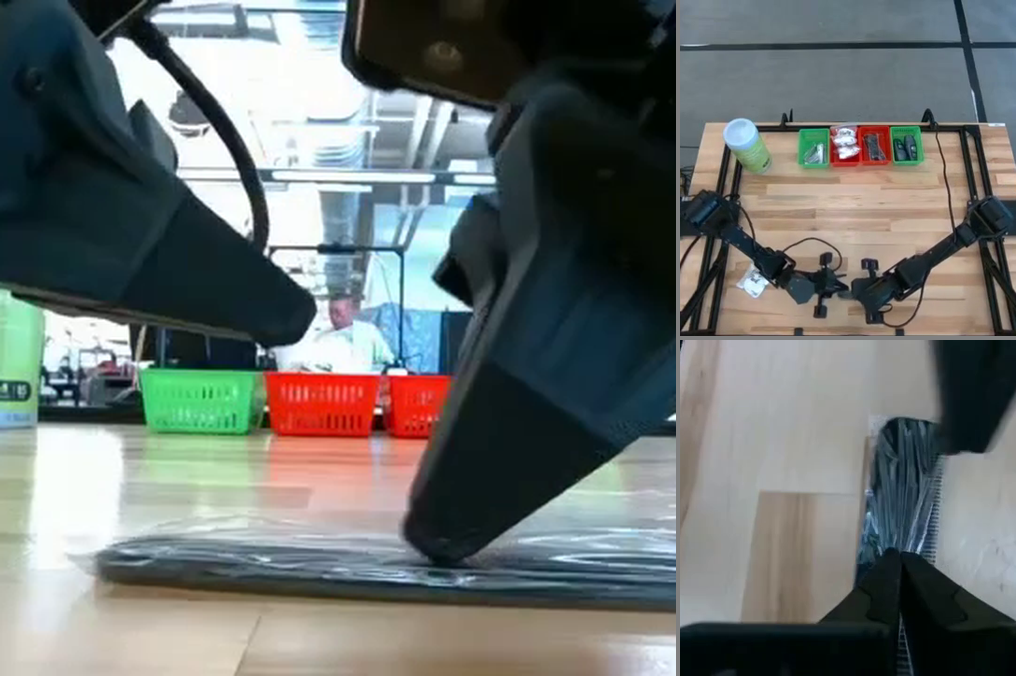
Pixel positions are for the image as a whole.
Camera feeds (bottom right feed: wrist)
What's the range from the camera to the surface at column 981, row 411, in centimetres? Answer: roughly 5.9 centimetres
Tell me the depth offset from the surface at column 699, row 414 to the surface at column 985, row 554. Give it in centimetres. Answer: roughly -3.7 centimetres
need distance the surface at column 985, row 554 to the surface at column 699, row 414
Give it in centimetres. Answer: roughly 13.6 centimetres
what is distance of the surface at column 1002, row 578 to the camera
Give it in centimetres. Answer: roughly 10.3 centimetres
